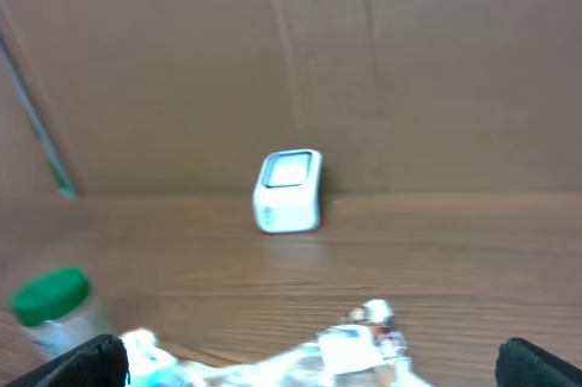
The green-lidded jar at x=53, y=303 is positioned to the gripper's left.
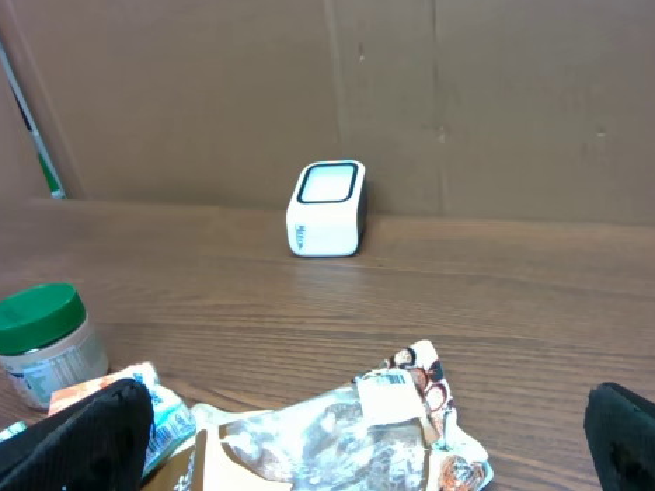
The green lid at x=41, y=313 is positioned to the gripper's left.
